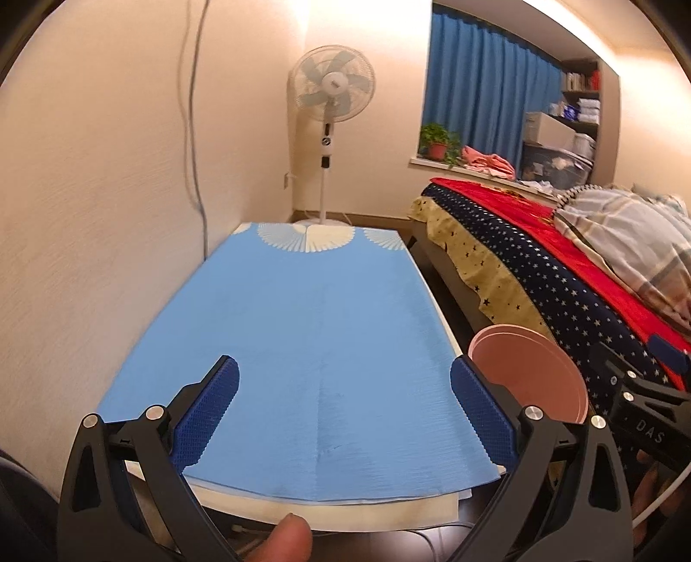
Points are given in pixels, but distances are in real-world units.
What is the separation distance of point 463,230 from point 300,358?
2.323 feet

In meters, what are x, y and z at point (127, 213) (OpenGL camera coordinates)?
(-0.286, 0.090, -0.250)

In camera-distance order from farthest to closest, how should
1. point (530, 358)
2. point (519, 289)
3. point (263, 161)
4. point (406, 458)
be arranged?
point (263, 161) > point (519, 289) > point (530, 358) > point (406, 458)

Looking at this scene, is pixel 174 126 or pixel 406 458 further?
pixel 174 126

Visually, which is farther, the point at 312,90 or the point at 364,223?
the point at 364,223

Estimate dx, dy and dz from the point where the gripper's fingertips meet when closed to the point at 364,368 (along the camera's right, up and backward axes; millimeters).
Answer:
(23, -75, -197)

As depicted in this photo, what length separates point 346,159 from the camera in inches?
60.56

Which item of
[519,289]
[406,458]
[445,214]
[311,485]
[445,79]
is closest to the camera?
[311,485]

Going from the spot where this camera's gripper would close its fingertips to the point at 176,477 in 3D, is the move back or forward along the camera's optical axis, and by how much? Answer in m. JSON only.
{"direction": "back", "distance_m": 0.092}

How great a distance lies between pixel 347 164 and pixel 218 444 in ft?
5.331

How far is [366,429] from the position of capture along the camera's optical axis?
0.823ft

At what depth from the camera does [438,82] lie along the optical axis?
1744mm

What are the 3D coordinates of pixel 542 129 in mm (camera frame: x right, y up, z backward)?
(1782, 1396, -1623)

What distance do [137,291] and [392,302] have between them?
41.2 cm

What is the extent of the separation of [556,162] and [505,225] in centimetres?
193.1

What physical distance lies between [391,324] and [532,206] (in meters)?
1.041

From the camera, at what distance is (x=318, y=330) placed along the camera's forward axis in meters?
0.386

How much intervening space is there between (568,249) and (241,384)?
0.680m

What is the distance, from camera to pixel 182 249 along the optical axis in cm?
41.9

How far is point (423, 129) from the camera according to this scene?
1670mm

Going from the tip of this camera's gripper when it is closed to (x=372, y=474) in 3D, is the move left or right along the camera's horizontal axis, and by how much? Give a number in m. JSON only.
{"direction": "right", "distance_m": 0.025}

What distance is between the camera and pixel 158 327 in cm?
32.8

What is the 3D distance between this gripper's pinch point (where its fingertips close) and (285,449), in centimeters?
17.0

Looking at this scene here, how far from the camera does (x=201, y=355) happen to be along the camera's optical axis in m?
0.311

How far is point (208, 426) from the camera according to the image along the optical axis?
0.240 feet

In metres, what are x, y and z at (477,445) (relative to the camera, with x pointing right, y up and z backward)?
(0.142, -0.177, -0.225)

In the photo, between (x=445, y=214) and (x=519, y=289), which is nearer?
(x=519, y=289)
